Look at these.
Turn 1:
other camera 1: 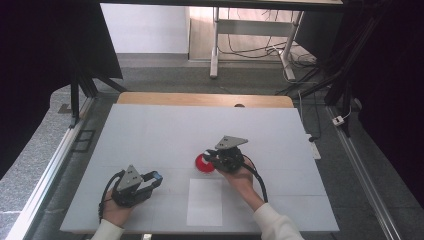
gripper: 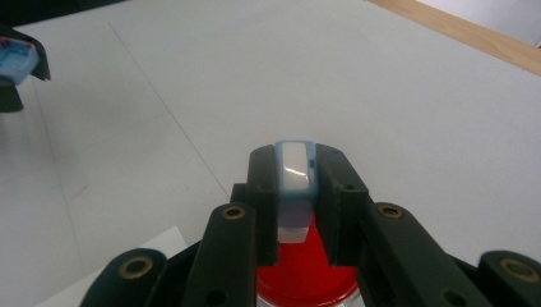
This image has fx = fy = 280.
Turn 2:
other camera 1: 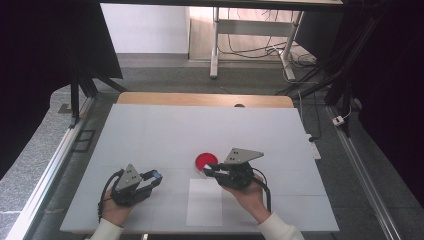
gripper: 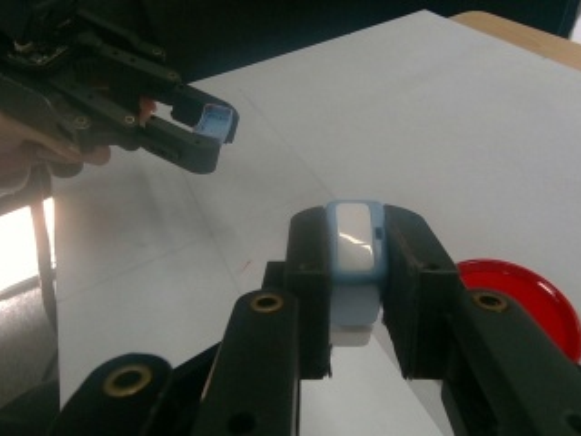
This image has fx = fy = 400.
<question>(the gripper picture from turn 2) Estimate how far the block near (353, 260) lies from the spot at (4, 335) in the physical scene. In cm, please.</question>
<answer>About 129.5 centimeters</answer>
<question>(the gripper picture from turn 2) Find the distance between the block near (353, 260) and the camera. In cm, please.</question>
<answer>About 7.8 centimeters</answer>
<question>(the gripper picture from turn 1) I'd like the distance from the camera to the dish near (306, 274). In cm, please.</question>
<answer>About 14.1 centimeters</answer>
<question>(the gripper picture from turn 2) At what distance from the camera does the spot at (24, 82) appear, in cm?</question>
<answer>About 19.9 centimeters</answer>
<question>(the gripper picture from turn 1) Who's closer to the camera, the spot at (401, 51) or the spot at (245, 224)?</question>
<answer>The spot at (245, 224)</answer>
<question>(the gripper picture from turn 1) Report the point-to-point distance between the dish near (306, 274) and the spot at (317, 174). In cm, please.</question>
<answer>About 8.1 centimeters</answer>
